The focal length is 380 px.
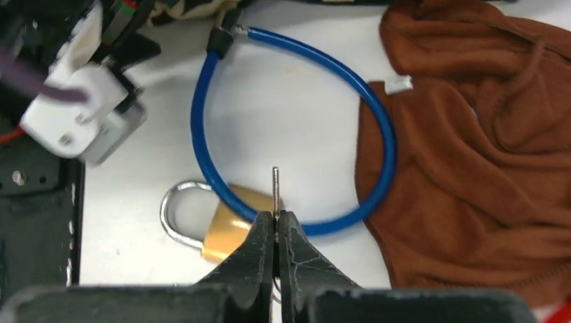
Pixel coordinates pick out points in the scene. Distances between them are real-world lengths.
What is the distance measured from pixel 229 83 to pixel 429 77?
189mm

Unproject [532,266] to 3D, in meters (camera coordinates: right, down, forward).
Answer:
(0.193, 0.082, 0.291)

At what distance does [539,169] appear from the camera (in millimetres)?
324

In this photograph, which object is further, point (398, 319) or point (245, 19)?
point (245, 19)

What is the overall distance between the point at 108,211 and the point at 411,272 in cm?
26.4

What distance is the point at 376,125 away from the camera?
34.5cm

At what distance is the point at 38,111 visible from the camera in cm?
18.8

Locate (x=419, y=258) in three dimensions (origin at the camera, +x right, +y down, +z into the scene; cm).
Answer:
(10.6, 7.6, 29.5)

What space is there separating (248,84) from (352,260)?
19.4cm

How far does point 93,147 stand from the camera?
0.199 m

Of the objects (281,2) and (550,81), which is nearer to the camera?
(550,81)

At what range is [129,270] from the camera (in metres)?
0.312

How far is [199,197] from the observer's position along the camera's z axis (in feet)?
1.094

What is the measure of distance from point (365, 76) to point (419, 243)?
0.551ft

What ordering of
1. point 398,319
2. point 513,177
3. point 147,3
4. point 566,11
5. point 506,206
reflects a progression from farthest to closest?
point 566,11 > point 513,177 > point 506,206 > point 147,3 > point 398,319

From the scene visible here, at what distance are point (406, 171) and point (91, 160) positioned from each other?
0.803ft

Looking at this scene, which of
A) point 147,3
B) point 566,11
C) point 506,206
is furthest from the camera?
point 566,11

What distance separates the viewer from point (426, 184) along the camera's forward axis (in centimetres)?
32.3

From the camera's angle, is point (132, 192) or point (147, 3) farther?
point (132, 192)

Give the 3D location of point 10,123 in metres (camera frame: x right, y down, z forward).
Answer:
(-0.259, -0.036, 0.349)

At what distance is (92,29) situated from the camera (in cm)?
20.1

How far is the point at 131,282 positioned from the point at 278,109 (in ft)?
0.662

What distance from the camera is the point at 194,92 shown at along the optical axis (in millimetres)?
352
